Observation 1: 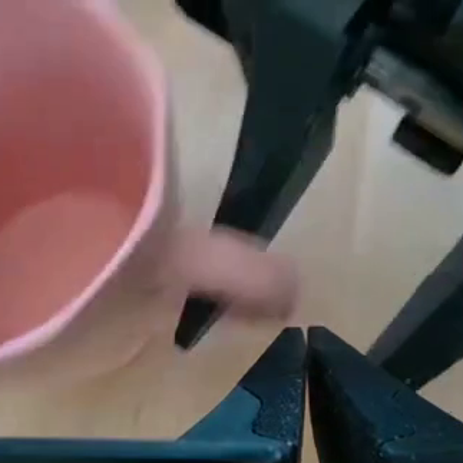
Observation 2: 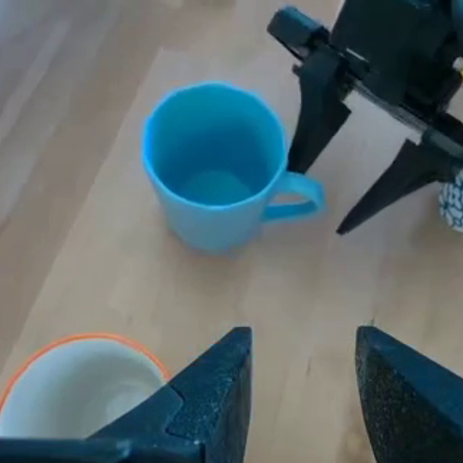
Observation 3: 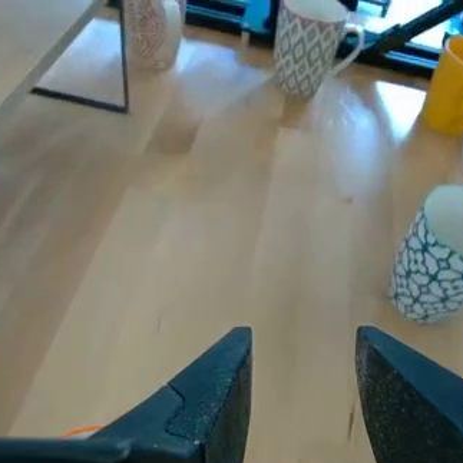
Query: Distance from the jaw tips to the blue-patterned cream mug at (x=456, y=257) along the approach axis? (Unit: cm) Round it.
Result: approx. 23 centimeters
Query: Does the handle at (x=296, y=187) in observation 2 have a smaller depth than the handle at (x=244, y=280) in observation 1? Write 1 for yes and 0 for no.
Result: 0
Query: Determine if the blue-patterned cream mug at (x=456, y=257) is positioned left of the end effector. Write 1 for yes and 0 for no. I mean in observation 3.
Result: 0
